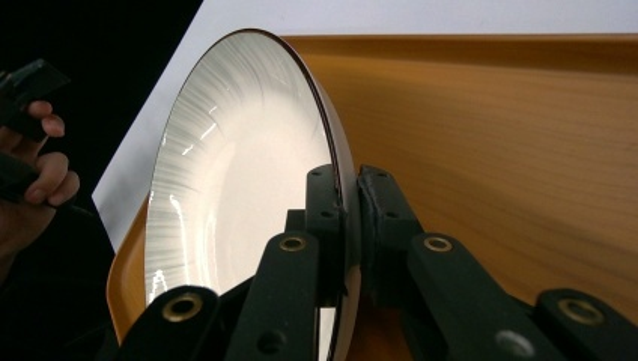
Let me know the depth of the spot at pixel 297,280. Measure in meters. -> It's roughly 0.058 m from the lens.
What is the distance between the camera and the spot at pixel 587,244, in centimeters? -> Roughly 10.4 cm.
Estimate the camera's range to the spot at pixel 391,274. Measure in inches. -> 3.0 in, roughly.
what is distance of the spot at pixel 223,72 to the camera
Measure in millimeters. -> Around 170 mm.
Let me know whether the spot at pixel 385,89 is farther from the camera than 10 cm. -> Yes.
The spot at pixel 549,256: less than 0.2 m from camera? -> Yes.
